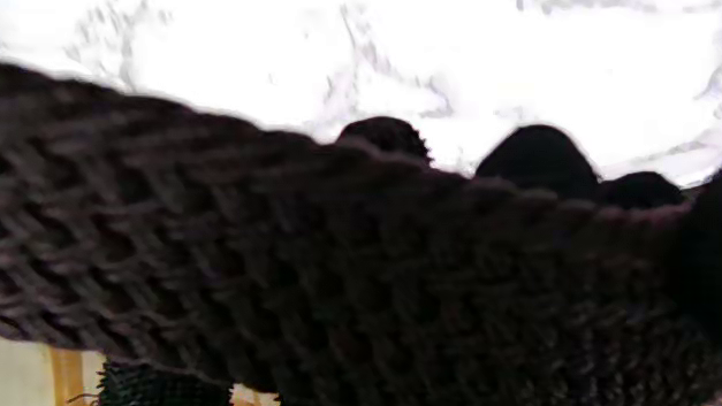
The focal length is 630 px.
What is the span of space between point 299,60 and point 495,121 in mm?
91

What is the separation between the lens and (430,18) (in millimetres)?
220

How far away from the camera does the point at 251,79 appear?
0.26 meters

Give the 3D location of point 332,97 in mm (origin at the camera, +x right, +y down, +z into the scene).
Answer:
(-10, -42, 266)

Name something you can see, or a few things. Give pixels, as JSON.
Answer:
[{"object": "dark woven belt", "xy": [207, 277]}]

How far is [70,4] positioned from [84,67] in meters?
0.04

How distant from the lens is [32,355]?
0.58m

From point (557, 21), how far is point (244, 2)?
0.10 metres

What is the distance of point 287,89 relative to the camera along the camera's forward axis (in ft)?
0.86

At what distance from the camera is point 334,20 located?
222 mm

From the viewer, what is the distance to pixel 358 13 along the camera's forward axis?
8.56 inches

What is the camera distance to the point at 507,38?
0.747 feet

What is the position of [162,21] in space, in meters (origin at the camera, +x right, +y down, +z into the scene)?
(-0.063, -0.058, 0.225)

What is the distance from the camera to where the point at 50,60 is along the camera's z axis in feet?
0.81
